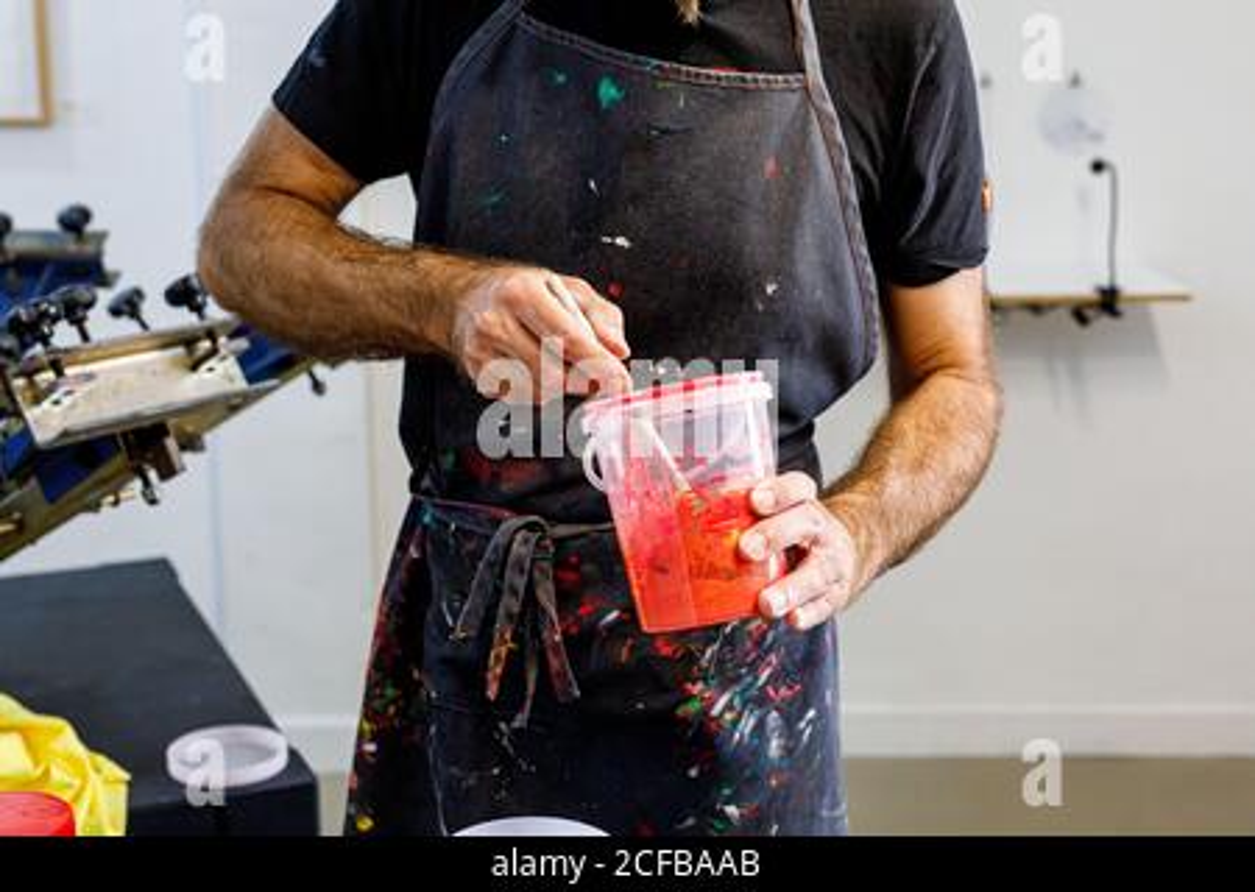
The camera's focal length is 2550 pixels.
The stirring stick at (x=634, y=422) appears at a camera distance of 67 in.
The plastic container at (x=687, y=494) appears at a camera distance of 68 in.
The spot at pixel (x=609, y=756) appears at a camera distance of 80 in.
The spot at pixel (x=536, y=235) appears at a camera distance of 78 in.
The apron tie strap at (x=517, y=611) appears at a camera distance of 79 in.
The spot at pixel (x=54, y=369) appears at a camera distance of 91 in.
